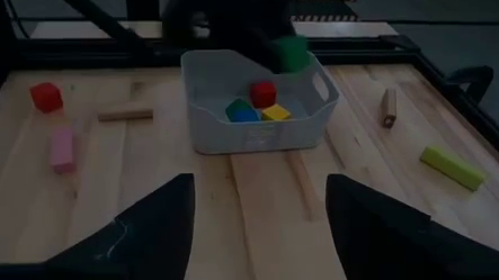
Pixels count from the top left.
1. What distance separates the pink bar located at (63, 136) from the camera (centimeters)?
46.9 centimeters
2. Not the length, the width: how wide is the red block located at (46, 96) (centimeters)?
3.8 centimeters
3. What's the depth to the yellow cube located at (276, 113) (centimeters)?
49.5 centimeters
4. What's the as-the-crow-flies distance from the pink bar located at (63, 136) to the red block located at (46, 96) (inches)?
3.2 inches
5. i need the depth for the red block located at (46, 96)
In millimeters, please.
510 millimeters
